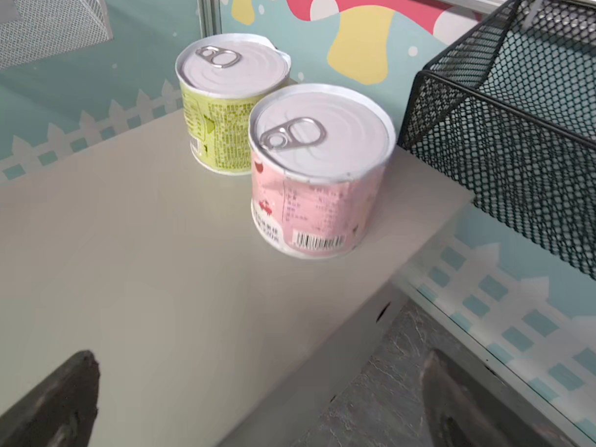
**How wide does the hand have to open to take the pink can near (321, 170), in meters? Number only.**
0.065

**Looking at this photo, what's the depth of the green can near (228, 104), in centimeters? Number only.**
19.4

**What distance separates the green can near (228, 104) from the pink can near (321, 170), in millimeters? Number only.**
73

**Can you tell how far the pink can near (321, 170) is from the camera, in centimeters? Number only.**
15.2

